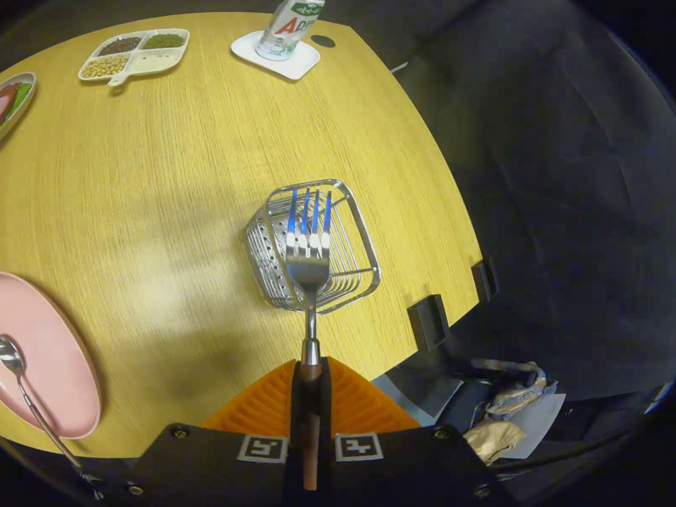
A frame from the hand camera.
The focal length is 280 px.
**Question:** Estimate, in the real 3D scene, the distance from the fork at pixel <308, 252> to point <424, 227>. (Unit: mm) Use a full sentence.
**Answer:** As the crow flies, the fork at pixel <308, 252> to point <424, 227> is 315 millimeters.

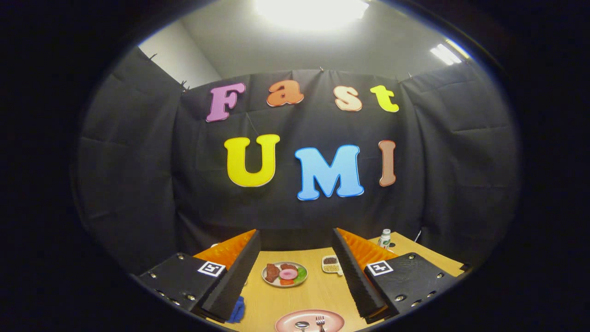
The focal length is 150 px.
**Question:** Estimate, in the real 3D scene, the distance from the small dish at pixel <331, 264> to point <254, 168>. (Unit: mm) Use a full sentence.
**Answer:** As the crow flies, the small dish at pixel <331, 264> to point <254, 168> is 665 millimeters.

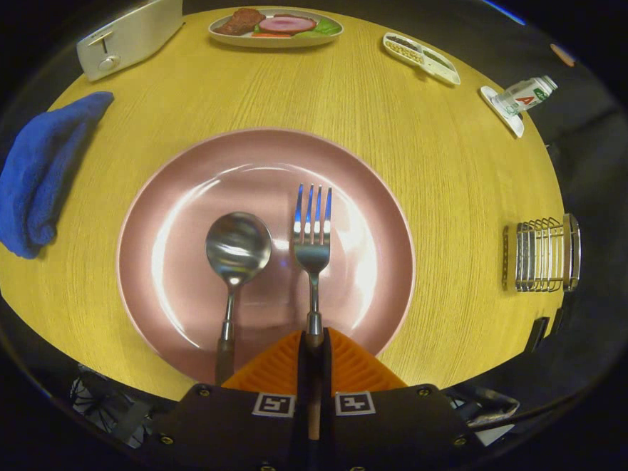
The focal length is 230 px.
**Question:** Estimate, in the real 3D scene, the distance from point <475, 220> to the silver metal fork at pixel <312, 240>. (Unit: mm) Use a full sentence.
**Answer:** As the crow flies, point <475, 220> to the silver metal fork at pixel <312, 240> is 205 millimeters.

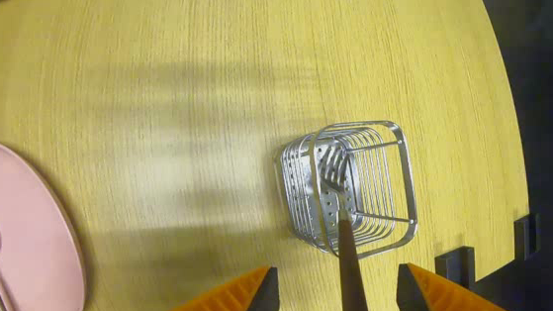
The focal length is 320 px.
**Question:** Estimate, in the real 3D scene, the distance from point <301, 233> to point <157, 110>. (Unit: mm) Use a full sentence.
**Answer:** As the crow flies, point <301, 233> to point <157, 110> is 181 millimeters.

